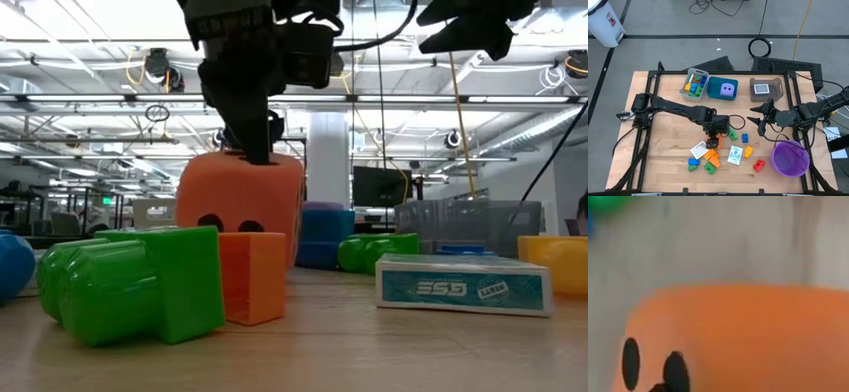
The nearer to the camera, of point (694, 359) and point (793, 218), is point (694, 359).
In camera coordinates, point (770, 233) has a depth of 18.1 cm.
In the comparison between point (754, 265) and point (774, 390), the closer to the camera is point (774, 390).
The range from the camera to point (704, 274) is 17.7 cm.
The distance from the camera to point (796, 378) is 8.5 cm.
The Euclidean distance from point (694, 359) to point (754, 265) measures 9.8 cm.
